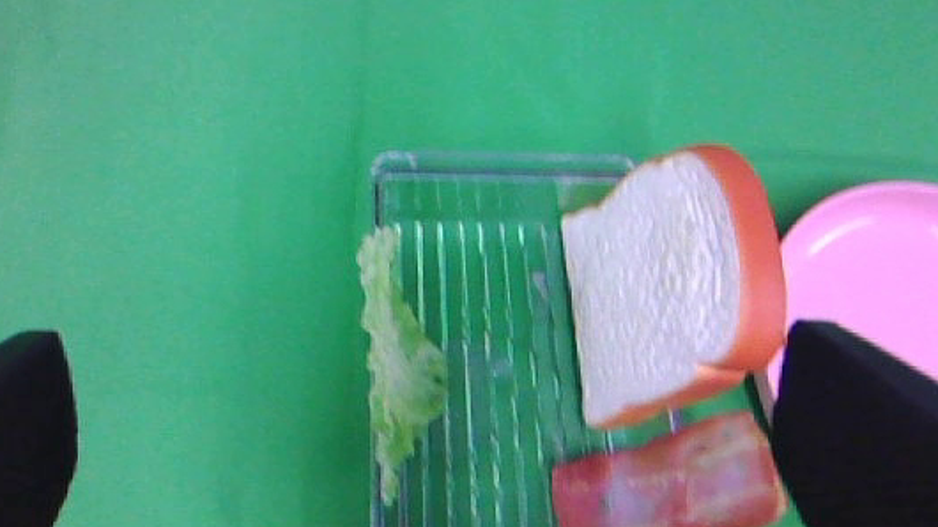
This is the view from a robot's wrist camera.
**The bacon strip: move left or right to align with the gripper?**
left

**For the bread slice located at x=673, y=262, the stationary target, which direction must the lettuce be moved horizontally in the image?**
right

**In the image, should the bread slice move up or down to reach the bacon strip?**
down

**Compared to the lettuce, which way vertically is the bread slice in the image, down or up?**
up

